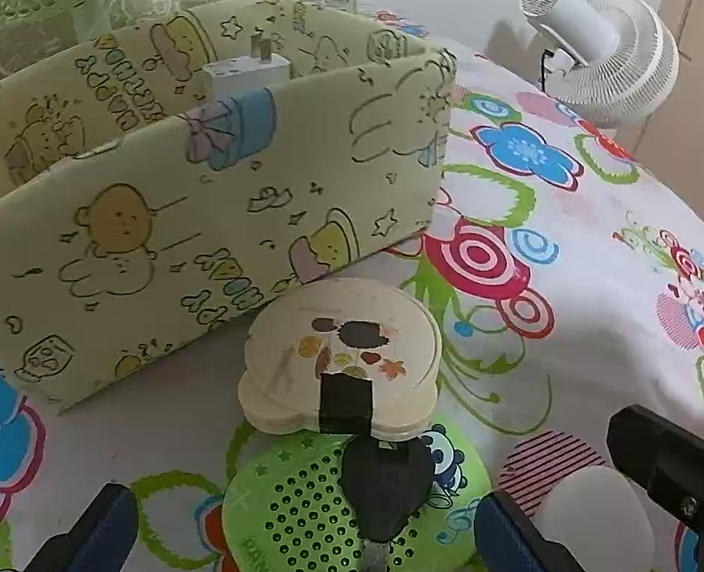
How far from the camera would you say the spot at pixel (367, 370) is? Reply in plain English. The camera is separated from the spot at pixel (367, 370) by 6.1 inches.
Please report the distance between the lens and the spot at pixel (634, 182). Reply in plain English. Seen from the camera, the spot at pixel (634, 182) lies at a depth of 11.7 inches.
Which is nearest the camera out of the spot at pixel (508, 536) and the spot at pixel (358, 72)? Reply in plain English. The spot at pixel (508, 536) and the spot at pixel (358, 72) differ in depth, and the closer of them is the spot at pixel (508, 536).
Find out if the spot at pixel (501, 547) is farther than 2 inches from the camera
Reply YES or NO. YES
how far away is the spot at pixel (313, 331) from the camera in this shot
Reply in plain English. The range from the camera to the spot at pixel (313, 331) is 6.7 inches.
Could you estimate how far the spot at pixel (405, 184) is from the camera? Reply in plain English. From the viewpoint of this photo, the spot at pixel (405, 184) is 7.3 inches away.
